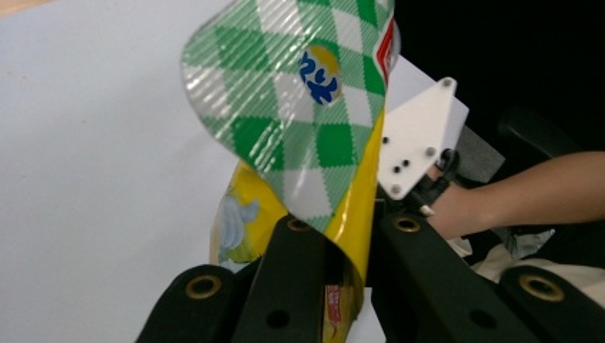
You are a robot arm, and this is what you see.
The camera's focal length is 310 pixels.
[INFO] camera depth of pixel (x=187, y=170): 31 cm
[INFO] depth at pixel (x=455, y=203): 29 cm
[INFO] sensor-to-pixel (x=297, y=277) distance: 6 cm
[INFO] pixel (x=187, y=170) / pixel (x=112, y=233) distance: 9 cm
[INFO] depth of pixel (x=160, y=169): 30 cm
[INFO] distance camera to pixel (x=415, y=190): 22 cm
